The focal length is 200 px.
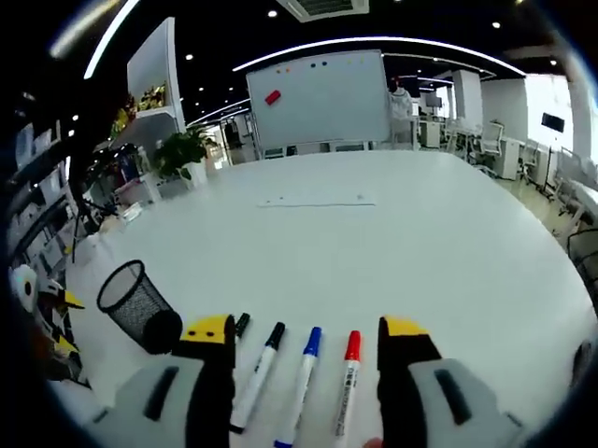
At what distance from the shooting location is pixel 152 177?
32.01 inches

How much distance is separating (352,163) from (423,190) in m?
0.333

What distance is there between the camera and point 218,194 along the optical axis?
654 mm

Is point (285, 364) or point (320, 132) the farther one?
point (320, 132)

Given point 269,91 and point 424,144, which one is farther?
point 424,144

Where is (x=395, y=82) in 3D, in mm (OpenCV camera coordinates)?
(1285, -2118, 2154)

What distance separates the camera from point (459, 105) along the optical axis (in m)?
3.687

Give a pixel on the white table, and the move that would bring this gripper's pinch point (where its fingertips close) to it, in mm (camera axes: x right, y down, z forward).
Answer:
[392, 243], offset (117, -27, 154)

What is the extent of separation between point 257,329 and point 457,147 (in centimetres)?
482.9

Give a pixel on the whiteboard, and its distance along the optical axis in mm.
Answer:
[322,98], 1008 mm

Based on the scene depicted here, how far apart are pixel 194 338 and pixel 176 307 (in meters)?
0.225

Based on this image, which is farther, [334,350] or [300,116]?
[300,116]

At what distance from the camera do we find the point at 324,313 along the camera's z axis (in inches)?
7.89

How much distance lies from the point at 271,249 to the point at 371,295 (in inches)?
7.01

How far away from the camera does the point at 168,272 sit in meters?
0.301

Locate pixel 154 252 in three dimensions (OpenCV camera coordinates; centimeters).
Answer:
(-38.3, 6.9, 37.2)

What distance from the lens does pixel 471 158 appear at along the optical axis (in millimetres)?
2755

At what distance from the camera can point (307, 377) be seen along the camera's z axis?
13.3cm

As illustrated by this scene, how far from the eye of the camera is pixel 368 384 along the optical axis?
0.122 metres
